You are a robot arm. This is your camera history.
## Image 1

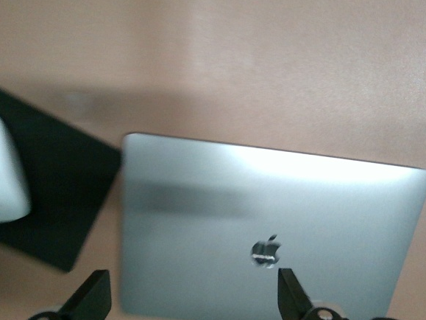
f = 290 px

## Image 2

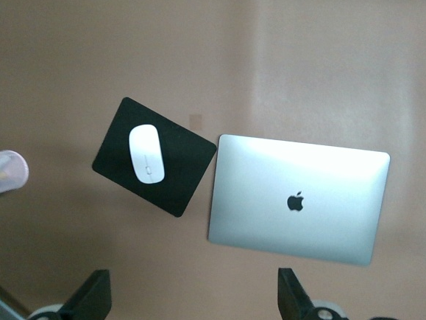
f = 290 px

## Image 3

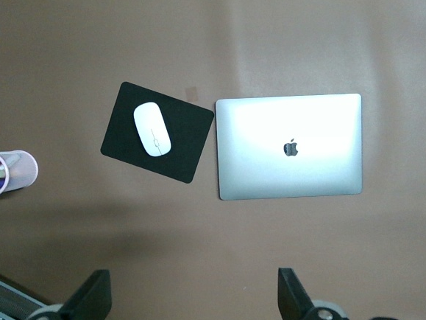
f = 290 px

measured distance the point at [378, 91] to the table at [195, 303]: 23.7 inches
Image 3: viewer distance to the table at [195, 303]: 24.7 inches
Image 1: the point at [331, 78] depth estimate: 10.4 inches
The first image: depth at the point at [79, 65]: 10.5 inches
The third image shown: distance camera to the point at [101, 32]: 23.7 inches
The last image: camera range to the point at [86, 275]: 24.7 inches
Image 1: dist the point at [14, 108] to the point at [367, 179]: 13.9 inches
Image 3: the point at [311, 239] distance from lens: 24.2 inches
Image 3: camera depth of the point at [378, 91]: 23.4 inches
